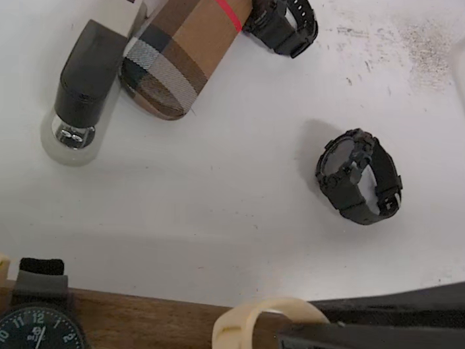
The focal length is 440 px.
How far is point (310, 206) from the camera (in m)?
0.380
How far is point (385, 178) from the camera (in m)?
0.394
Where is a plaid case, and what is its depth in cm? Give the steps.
Position in the image: (174, 56)
Edge pixels: (155, 15), (221, 59)
Size in pixels = sqrt((221 - 155)^2 + (59 - 15)^2) = 79 px
True size ≈ 5.7 cm
Depth = focal length * true size / size in pixels = 440 * 5.7 / 79 = 31.7 cm
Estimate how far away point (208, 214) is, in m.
0.334
